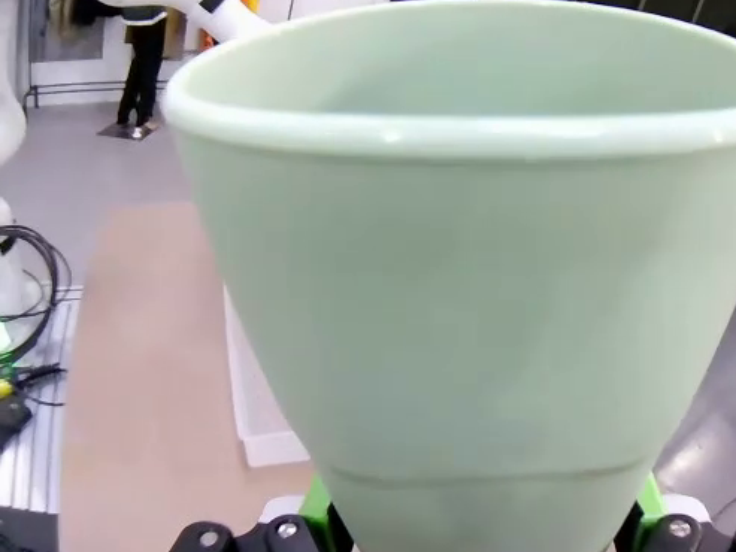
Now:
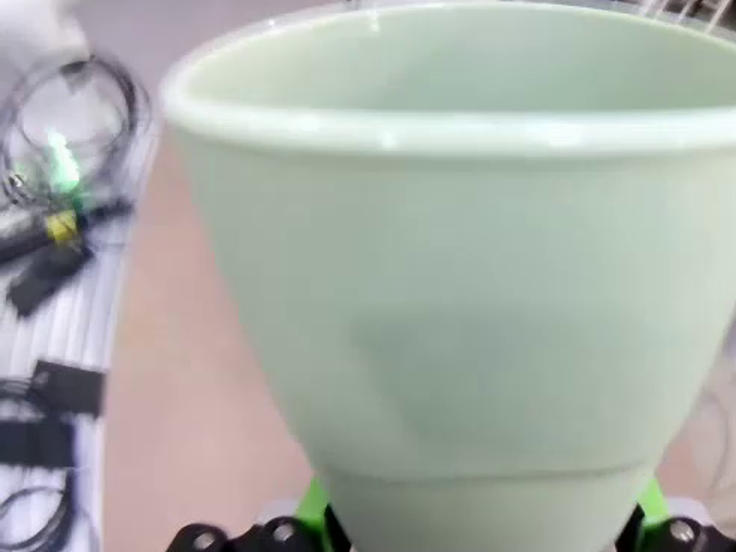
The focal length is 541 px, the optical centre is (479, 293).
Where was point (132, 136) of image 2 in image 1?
[55, 311]
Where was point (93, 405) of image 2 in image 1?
[46, 543]
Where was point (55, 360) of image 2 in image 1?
[6, 508]
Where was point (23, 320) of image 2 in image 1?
out of view
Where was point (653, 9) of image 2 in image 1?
hidden
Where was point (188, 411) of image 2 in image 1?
[134, 527]
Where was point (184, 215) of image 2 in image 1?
[111, 369]
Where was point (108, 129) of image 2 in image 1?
[33, 302]
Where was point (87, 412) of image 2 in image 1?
out of view
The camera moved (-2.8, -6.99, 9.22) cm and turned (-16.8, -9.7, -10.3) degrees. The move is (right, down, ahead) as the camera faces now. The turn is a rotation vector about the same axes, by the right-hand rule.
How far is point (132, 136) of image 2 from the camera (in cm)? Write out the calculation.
Match in image 1: (55, 311)
Lens distortion: too large to triangulate
Depth by eye: about 72.6 cm
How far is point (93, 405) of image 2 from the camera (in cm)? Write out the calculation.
Match in image 1: (46, 543)
Lens distortion: too large to triangulate
Depth by eye: about 51.5 cm
